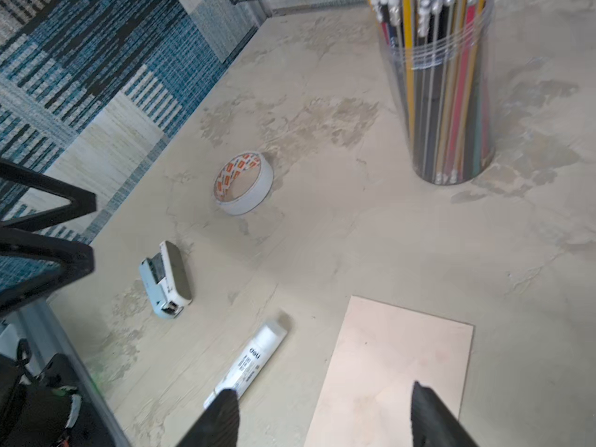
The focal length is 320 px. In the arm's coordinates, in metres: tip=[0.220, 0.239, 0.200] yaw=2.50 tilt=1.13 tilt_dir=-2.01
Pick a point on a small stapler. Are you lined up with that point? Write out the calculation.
Small stapler: at (163, 275)
Going straight down, the gripper lands at: (422, 444)
Offset right in the image ~ -0.291 m
Offset up in the image ~ 0.179 m
Image right, in the arm's axes = (cos(yaw), sin(yaw)) = (cos(2.50), sin(2.50)) = (-0.801, 0.598)
Image up, in the arm's axes = (-sin(yaw), cos(yaw)) = (-0.598, -0.801)
Move = offset right * image right + offset up * image up = -0.291 * (-0.801, 0.598) + 0.179 * (-0.598, -0.801) = (0.126, -0.317) m
Target = tip + move = (0.220, 0.239) + (0.126, -0.317) = (0.346, -0.078) m
Length of the move = sqrt(0.126**2 + (-0.317)**2) = 0.341 m
Lined up (within 0.02 m)? 0.341 >= 0.02, so no
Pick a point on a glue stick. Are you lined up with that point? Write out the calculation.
Glue stick: at (263, 345)
Going straight down, the gripper lands at: (422, 444)
Offset right in the image ~ -0.134 m
Offset up in the image ~ 0.079 m
Image right, in the arm's axes = (cos(yaw), sin(yaw)) = (cos(2.50), sin(2.50)) = (-0.801, 0.598)
Image up, in the arm's axes = (-sin(yaw), cos(yaw)) = (-0.598, -0.801)
Move = offset right * image right + offset up * image up = -0.134 * (-0.801, 0.598) + 0.079 * (-0.598, -0.801) = (0.060, -0.143) m
Target = tip + move = (0.220, 0.239) + (0.060, -0.143) = (0.280, 0.096) m
Length of the move = sqrt(0.060**2 + (-0.143)**2) = 0.155 m
Lined up (within 0.02 m)? 0.155 >= 0.02, so no
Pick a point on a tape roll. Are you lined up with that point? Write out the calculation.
Tape roll: at (251, 160)
Going straight down, the gripper lands at: (422, 444)
Offset right in the image ~ -0.185 m
Offset up in the image ~ 0.338 m
Image right, in the arm's axes = (cos(yaw), sin(yaw)) = (cos(2.50), sin(2.50)) = (-0.801, 0.598)
Image up, in the arm's axes = (-sin(yaw), cos(yaw)) = (-0.598, -0.801)
Move = offset right * image right + offset up * image up = -0.185 * (-0.801, 0.598) + 0.338 * (-0.598, -0.801) = (-0.054, -0.381) m
Target = tip + move = (0.220, 0.239) + (-0.054, -0.381) = (0.166, -0.142) m
Length of the move = sqrt((-0.054)**2 + (-0.381)**2) = 0.385 m
Lined up (within 0.02 m)? 0.385 >= 0.02, so no
